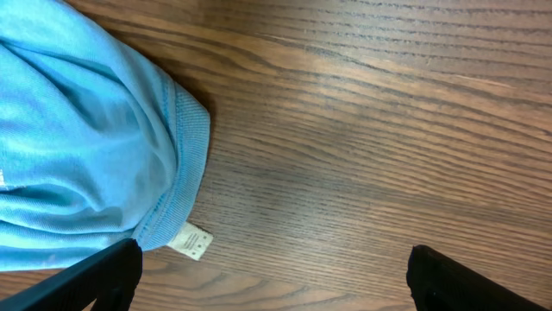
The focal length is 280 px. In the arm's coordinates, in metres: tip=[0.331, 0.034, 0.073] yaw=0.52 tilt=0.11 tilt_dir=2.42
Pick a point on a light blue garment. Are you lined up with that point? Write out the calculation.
Light blue garment: pixel (104, 125)
Where the gripper would land: (280, 164)
Gap right in the image ~ -0.099 m
Gap up in the image ~ 0.027 m
Image right, in the arm's axes = (cos(yaw), sin(yaw)) = (cos(0.52), sin(0.52)) = (0.868, 0.497)
Image up, in the arm's axes = (-sin(yaw), cos(yaw)) = (-0.497, 0.868)
Move = gap right * image right + gap up * image up = -0.099 * (0.868, 0.497) + 0.027 * (-0.497, 0.868) = (-0.099, -0.026) m
Goal = tip + move = (0.331, 0.034) + (-0.099, -0.026) = (0.232, 0.008) m
Length of the move = sqrt((-0.099)**2 + (-0.026)**2) = 0.102 m
Lined up (within 0.02 m)? 0.102 >= 0.02, so no
